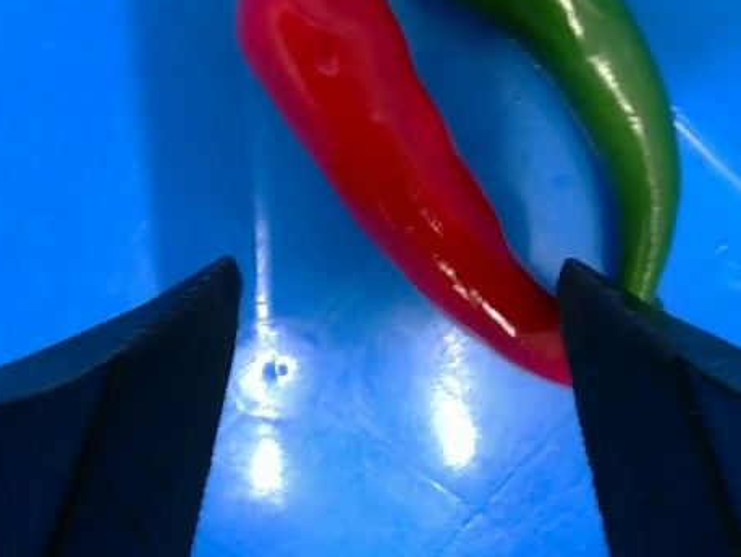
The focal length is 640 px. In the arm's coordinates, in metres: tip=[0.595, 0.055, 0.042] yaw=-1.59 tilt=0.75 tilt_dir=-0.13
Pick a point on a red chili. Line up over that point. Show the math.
Red chili: at (384, 148)
Where the gripper would land: (387, 277)
Offset right in the image ≈ -0.003 m
Offset up in the image ≈ 0.035 m
Image right, in the arm's axes = (cos(yaw), sin(yaw)) = (cos(-1.59), sin(-1.59)) = (-0.019, -1.000)
Image up, in the arm's axes = (-sin(yaw), cos(yaw)) = (1.000, -0.019)
Move = offset right × image right + offset up × image up = -0.003 × (-0.019, -1.000) + 0.035 × (1.000, -0.019) = (0.035, 0.002) m
New position = tip + move = (0.595, 0.055) + (0.035, 0.002) = (0.630, 0.057) m
Distance to move = √(0.035² + 0.002²) = 0.035 m
Already lined up (within 0.02 m)? 0.035 ≥ 0.02, so no
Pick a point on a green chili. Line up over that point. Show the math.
Green chili: at (554, 10)
Where the gripper would land: (387, 277)
Offset right in the image ≈ 0.034 m
Offset up in the image ≈ 0.064 m
Image right, in the arm's axes = (cos(yaw), sin(yaw)) = (cos(-1.59), sin(-1.59)) = (-0.019, -1.000)
Image up, in the arm's axes = (-sin(yaw), cos(yaw)) = (1.000, -0.019)
Move = offset right × image right + offset up × image up = 0.034 × (-0.019, -1.000) + 0.064 × (1.000, -0.019) = (0.063, -0.035) m
New position = tip + move = (0.595, 0.055) + (0.063, -0.035) = (0.658, 0.020) m
Distance to move = √(0.063² + (-0.035)²) = 0.072 m
Already lined up (within 0.02 m)? 0.072 ≥ 0.02, so no
